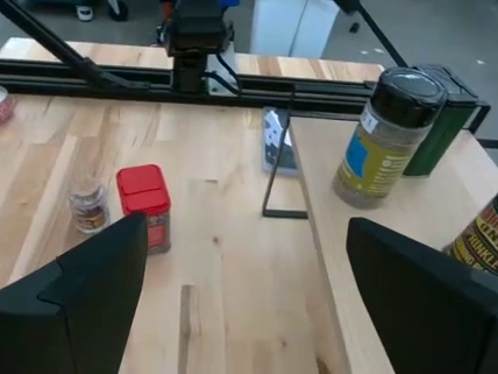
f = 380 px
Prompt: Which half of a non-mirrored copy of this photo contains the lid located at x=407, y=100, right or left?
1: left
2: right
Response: 2

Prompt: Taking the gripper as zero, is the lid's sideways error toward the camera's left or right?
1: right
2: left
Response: 1

